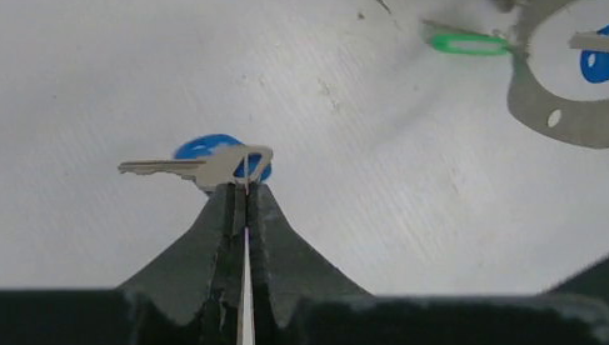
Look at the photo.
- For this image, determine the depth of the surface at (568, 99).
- 385 millimetres or so.
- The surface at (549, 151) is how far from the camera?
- It's about 395 millimetres away.
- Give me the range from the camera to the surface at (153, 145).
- Estimated at 346 millimetres.
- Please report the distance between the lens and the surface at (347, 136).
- It's roughly 368 millimetres from the lens.
